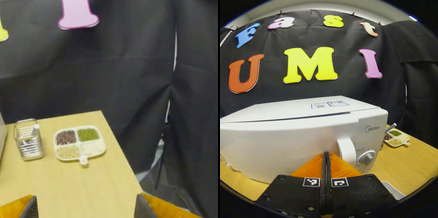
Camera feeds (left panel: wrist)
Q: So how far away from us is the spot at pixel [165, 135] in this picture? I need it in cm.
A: 117.7 cm.
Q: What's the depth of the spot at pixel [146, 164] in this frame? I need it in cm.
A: 131.7 cm.
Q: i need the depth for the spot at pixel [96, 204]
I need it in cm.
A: 41.2 cm.
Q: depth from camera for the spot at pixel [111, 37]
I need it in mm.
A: 808 mm.
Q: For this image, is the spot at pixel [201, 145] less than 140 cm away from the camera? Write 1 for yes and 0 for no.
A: 1
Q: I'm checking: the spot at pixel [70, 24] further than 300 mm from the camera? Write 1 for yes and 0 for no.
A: 1
